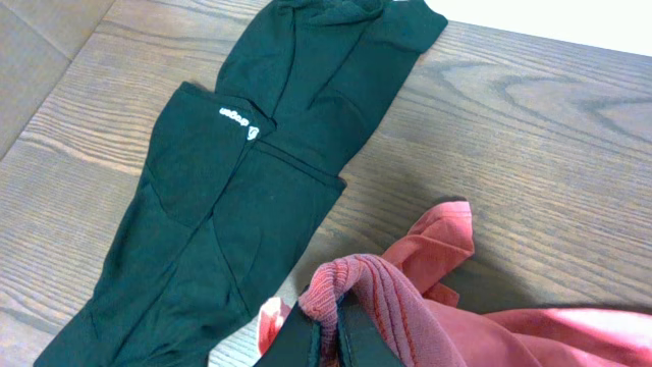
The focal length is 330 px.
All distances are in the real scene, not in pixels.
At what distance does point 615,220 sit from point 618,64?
0.722ft

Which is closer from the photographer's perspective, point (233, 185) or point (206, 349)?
point (206, 349)

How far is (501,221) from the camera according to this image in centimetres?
37.1

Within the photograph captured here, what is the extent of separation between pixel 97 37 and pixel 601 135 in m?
0.722

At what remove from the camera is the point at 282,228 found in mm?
376

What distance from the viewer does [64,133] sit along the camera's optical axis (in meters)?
0.450

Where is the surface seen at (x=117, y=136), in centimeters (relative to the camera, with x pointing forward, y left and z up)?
(44.2, 28.4, 6.5)

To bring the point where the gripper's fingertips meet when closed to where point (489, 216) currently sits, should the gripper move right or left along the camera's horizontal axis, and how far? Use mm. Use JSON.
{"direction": "right", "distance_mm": 184}

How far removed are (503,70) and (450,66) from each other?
0.229ft

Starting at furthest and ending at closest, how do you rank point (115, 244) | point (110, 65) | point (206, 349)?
point (110, 65) > point (115, 244) > point (206, 349)

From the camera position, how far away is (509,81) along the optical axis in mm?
435

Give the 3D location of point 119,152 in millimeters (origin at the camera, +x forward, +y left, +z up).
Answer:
(433, 276, 42)

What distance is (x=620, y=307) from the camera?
13.14 inches

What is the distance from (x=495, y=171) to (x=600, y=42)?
9.74 inches

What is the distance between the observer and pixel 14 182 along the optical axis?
427 millimetres

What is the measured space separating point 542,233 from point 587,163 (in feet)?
0.358

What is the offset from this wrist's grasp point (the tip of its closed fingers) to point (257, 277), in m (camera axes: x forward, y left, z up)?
(0.265, 0.077, -0.068)

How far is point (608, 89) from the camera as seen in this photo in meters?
0.422

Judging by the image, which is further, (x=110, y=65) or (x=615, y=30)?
(x=110, y=65)

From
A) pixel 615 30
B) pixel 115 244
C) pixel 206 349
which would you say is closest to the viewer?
pixel 206 349

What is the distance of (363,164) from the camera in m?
0.406

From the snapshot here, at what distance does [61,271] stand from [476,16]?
62.6 cm

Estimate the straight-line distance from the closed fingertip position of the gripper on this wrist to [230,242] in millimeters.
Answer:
298

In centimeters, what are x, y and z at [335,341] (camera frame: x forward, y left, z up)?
(7.7, -0.2, -3.7)

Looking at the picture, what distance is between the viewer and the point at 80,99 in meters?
0.468

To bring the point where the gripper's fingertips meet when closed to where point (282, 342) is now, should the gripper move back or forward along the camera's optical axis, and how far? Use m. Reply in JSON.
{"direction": "back", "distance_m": 0.034}
